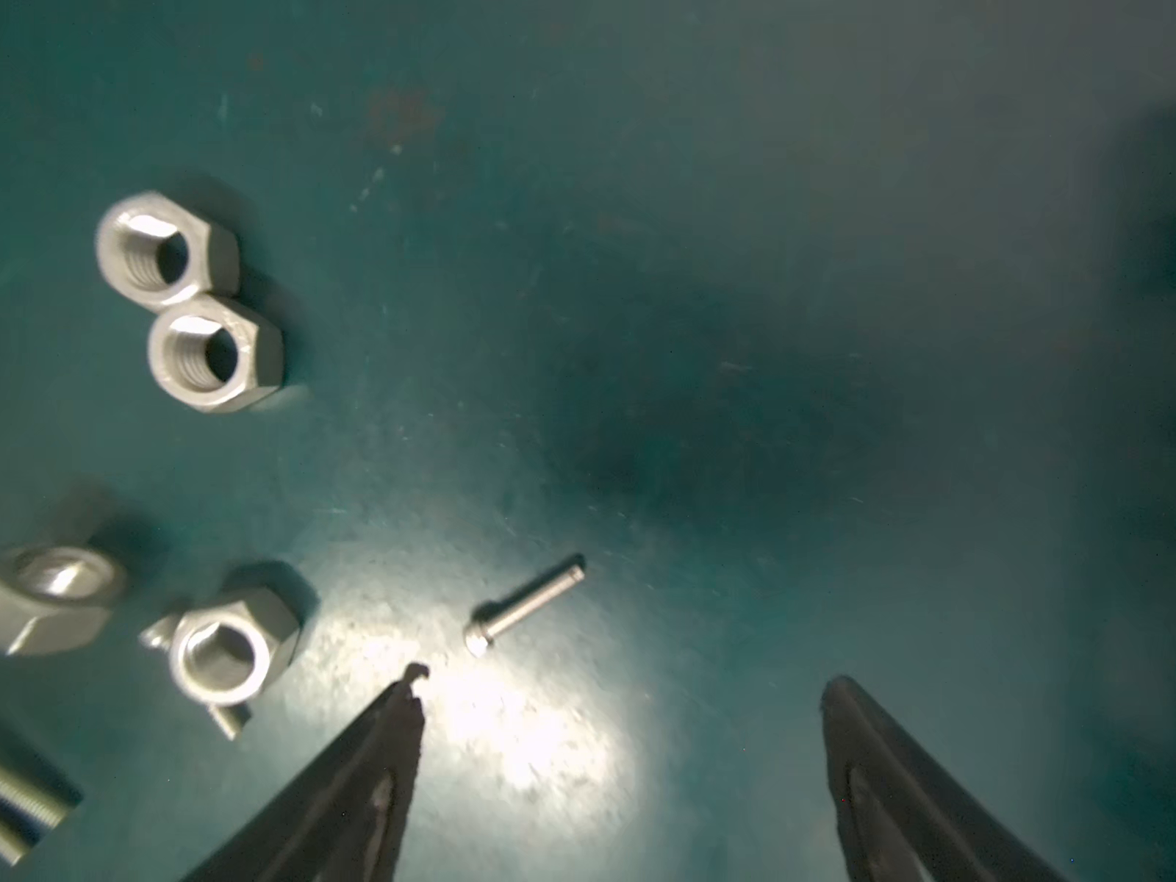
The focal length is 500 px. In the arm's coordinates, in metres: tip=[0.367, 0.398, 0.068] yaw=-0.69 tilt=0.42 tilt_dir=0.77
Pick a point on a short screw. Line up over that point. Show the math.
Short screw: pixel (522, 608)
Spot straight below the gripper: (600, 604)
Error right in the image ≈ -0.021 m
Error up in the image ≈ 0.001 m
Image right, in the arm's axes = (cos(yaw), sin(yaw)) = (cos(-0.69), sin(-0.69)) = (0.771, -0.637)
Image up, in the arm's axes = (-sin(yaw), cos(yaw)) = (0.637, 0.771)
Move = error right · image right + error up · image up = -0.021 · (0.771, -0.637) + 0.001 · (0.637, 0.771) = (-0.016, 0.014) m
New position = tip + move = (0.367, 0.398) + (-0.016, 0.014) = (0.351, 0.412) m
Length of the move = √((-0.016)² + 0.014²) = 0.021 m
Lined up already (within 0.02 m)? 0.021 ≥ 0.02, so no
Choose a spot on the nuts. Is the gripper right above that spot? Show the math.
Nuts: pixel (214, 354)
Spot straight below the gripper: (600, 604)
Error right in the image ≈ -0.100 m
Error up in the image ≈ 0.066 m
Image right, in the arm's axes = (cos(yaw), sin(yaw)) = (cos(-0.69), sin(-0.69)) = (0.771, -0.637)
Image up, in the arm's axes = (-sin(yaw), cos(yaw)) = (0.637, 0.771)
Move = error right · image right + error up · image up = -0.100 · (0.771, -0.637) + 0.066 · (0.637, 0.771) = (-0.035, 0.115) m
New position = tip + move = (0.367, 0.398) + (-0.035, 0.115) = (0.332, 0.513) m
Length of the move = √((-0.035)² + 0.115²) = 0.120 m
Lined up (within 0.02 m)? 0.120 ≥ 0.02, so no
